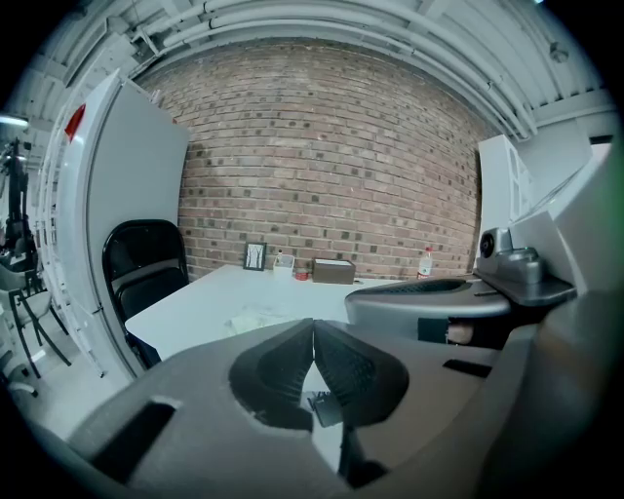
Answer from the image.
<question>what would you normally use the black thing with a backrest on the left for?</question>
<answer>it's a chair, so it's for sitting on.</answer>
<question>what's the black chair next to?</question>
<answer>it's next to the white table, in front of the tall white cabinet-like unit on the left.</answer>
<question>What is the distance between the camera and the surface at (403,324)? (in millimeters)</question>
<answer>Approximately 68 millimetres.</answer>
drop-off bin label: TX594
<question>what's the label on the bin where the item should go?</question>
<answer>TX594</answer>
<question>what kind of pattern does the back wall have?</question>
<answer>it has a brick pattern with some darker bricks scattered through it.</answer>
